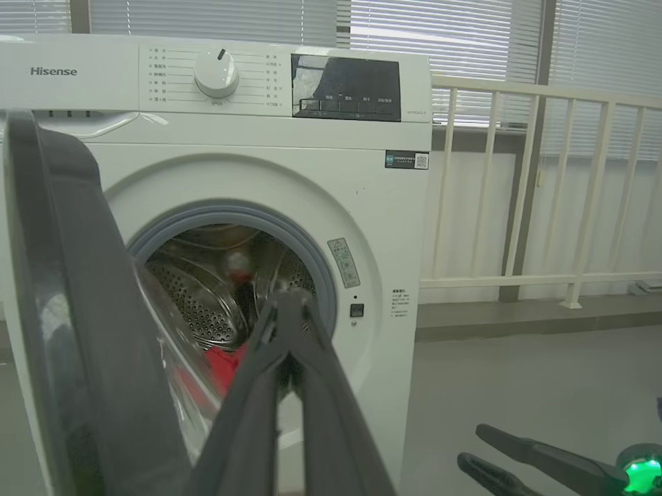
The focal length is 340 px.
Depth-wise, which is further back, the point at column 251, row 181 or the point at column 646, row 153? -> The point at column 646, row 153
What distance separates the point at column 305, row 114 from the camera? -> About 434 millimetres
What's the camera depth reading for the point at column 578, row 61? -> About 1468 millimetres
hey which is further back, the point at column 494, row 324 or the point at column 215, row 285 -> The point at column 494, row 324
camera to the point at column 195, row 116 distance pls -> About 396 millimetres
